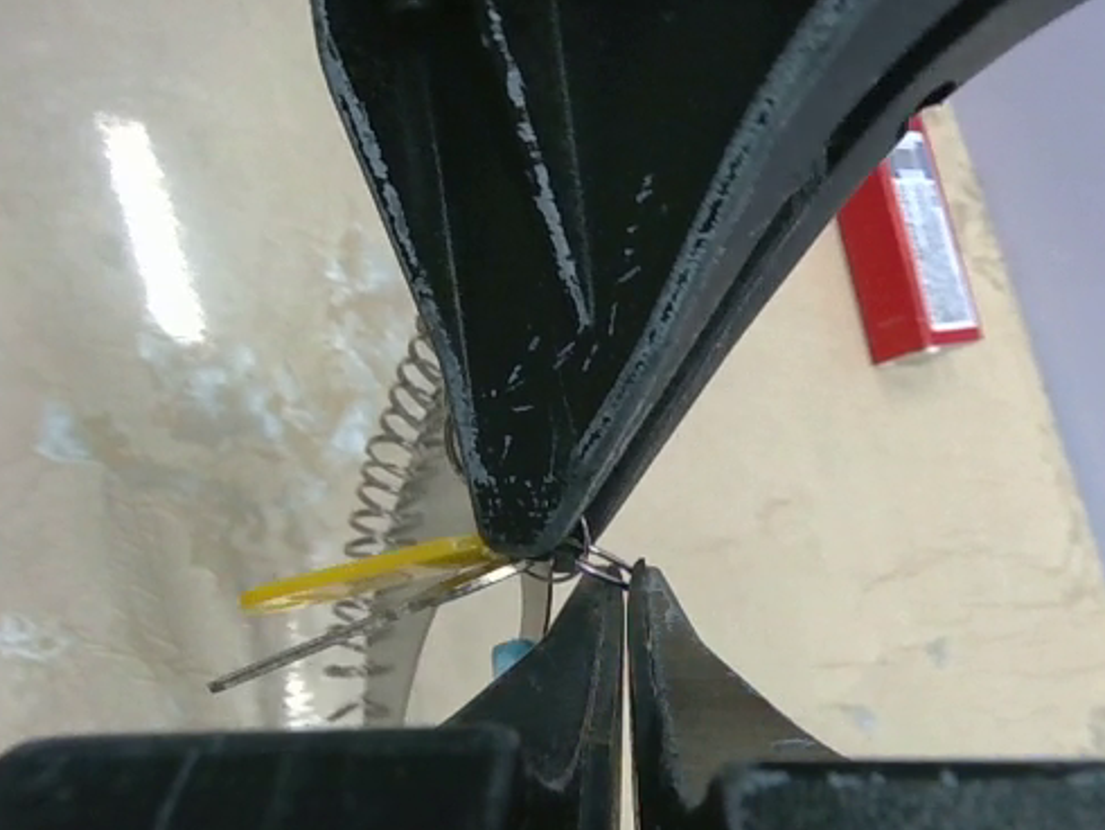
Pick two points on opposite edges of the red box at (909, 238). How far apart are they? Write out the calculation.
Actual size ≈ 6.2 cm
Edges: (848, 256), (952, 227)
Apparent size = √((952 - 848)² + (256 - 227)²) = 108 px
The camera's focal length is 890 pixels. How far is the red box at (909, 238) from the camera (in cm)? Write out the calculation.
Depth = focal length × actual size / apparent size = 890 × 6.2 / 108 = 51.1 cm
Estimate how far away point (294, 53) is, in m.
0.376
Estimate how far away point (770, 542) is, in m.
0.459
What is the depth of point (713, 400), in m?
0.456
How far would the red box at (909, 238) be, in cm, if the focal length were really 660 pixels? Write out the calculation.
Depth = focal length × actual size / apparent size = 660 × 6.2 / 108 = 37.9 cm
